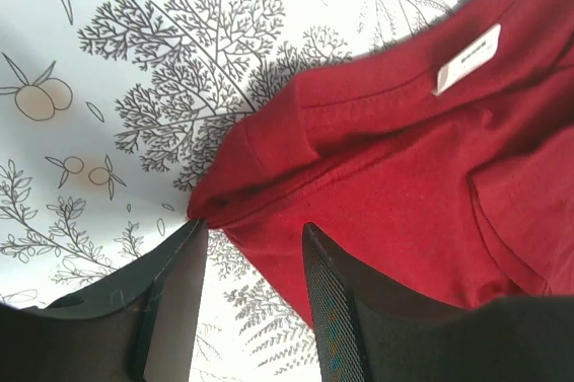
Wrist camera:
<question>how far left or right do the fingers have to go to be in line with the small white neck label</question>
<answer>right: 86 mm</answer>
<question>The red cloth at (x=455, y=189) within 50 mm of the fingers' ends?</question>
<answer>no</answer>
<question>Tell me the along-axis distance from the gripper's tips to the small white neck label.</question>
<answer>around 51 mm</answer>
